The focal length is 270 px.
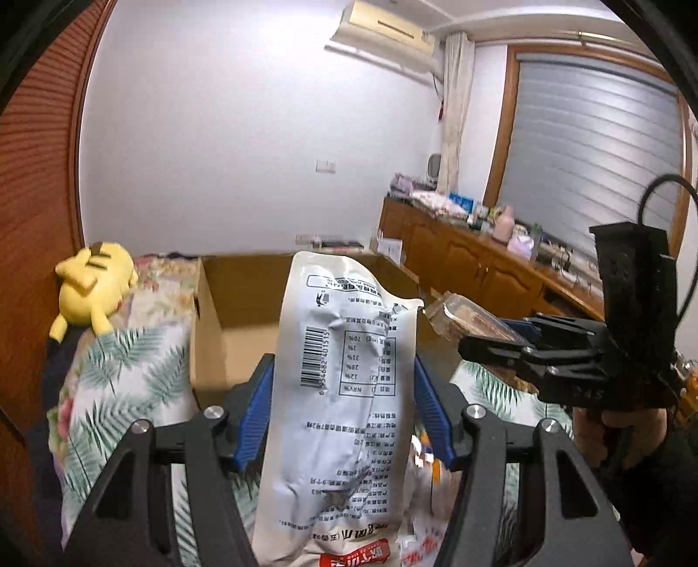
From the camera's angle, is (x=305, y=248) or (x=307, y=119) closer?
(x=307, y=119)

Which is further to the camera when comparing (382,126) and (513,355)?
(382,126)

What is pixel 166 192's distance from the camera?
57.47 inches

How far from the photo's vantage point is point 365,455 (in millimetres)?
90

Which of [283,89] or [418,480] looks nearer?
[418,480]

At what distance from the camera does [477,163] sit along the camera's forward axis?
1.76m

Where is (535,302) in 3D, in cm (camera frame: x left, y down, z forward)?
(-98.1, 6.6, 113.5)

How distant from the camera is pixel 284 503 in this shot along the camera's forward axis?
0.248ft

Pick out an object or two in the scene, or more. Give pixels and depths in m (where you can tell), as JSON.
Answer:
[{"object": "sesame pack", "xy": [463, 321], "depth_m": 0.180}, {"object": "yellow plush toy", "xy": [94, 288]}, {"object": "wooden cabinet", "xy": [471, 262], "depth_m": 1.517}, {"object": "white snack bag", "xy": [340, 393], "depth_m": 0.101}, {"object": "box", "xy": [244, 297], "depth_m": 0.381}]

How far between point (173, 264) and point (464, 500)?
126.7 cm

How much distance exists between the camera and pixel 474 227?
1.69m

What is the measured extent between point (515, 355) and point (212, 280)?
0.36 meters

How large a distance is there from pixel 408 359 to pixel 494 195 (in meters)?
2.08

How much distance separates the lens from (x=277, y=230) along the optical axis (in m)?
2.02

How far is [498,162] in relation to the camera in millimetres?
1605

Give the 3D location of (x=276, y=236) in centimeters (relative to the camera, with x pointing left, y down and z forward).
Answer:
(54.8, -41.5, 203.8)

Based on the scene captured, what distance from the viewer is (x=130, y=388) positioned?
239mm

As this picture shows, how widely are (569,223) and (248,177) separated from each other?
2.21 metres
